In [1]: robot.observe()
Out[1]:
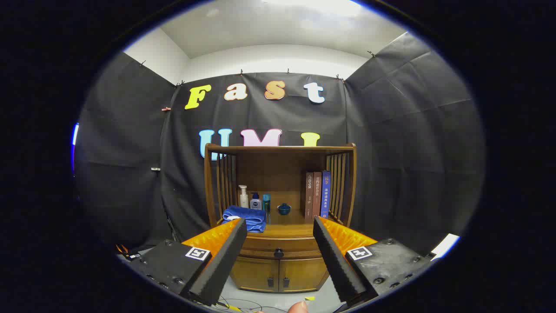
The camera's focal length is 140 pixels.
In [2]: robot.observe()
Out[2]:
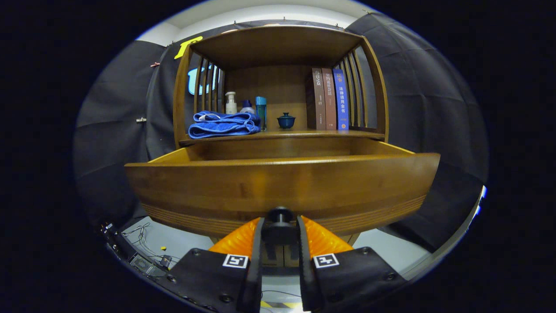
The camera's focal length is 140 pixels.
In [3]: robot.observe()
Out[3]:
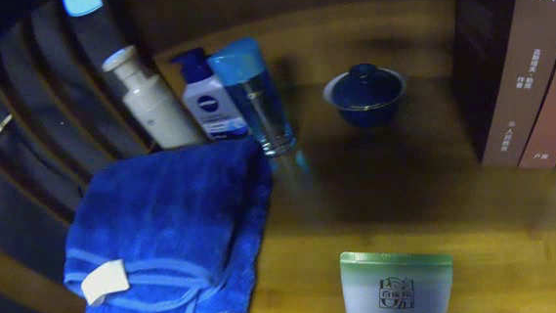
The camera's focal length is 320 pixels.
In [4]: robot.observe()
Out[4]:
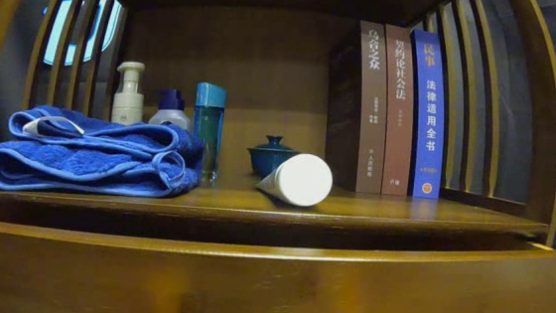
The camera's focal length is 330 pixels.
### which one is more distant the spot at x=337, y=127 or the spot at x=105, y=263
the spot at x=337, y=127

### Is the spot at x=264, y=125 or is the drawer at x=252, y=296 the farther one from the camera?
the spot at x=264, y=125

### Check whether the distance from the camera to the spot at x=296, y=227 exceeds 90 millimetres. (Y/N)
Y

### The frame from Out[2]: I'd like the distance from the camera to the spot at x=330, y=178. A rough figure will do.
roughly 136 millimetres

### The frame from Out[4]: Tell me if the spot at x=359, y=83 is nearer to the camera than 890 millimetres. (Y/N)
Y

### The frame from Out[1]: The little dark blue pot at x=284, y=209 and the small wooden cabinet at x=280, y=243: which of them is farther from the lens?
the little dark blue pot

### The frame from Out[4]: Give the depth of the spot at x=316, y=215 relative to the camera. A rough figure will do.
roughly 196 millimetres

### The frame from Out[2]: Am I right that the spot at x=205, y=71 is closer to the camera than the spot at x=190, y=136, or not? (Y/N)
N

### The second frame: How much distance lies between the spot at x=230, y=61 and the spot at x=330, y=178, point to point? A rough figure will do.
roughly 635 millimetres

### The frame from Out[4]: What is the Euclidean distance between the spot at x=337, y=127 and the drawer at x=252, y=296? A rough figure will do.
roughly 388 millimetres

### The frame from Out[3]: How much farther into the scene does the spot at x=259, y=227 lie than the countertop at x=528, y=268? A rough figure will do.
roughly 103 millimetres

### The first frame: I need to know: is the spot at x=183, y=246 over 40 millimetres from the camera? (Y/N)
Y

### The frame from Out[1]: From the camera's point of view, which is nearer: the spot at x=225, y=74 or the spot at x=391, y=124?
the spot at x=391, y=124

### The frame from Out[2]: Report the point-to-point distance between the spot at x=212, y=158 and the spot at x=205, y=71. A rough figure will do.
roughly 376 millimetres

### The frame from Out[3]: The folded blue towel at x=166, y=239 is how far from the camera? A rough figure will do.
roughly 220 millimetres

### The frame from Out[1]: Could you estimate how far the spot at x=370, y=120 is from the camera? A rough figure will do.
roughly 968 millimetres

